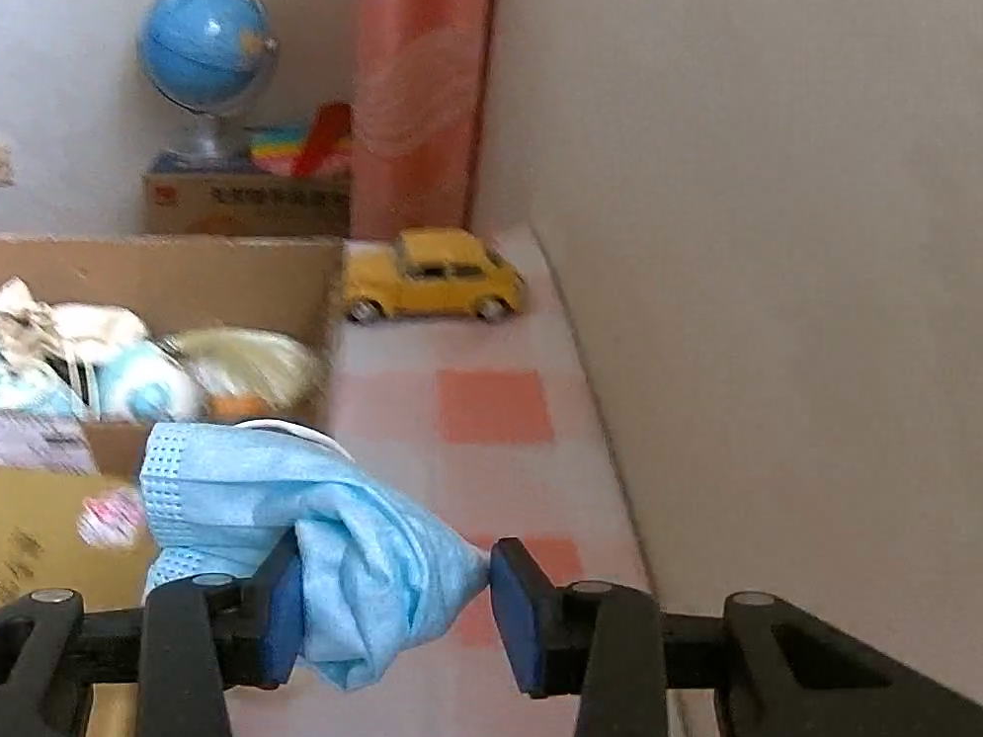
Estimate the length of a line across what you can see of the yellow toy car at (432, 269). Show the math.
True span ≈ 5.3 cm
Edges: (432, 228), (433, 317)
Span in the image = √((433 - 432)² + (317 - 228)²) = 89 px
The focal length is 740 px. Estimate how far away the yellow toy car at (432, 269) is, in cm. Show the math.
Depth = focal length × true span / span in the image = 740 × 5.3 / 89 = 44.1 cm
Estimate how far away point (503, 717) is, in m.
0.238
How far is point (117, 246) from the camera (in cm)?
35.6
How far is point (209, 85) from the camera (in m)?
0.994
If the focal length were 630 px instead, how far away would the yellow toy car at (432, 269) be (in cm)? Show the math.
Depth = focal length × true span / span in the image = 630 × 5.3 / 89 = 37.5 cm
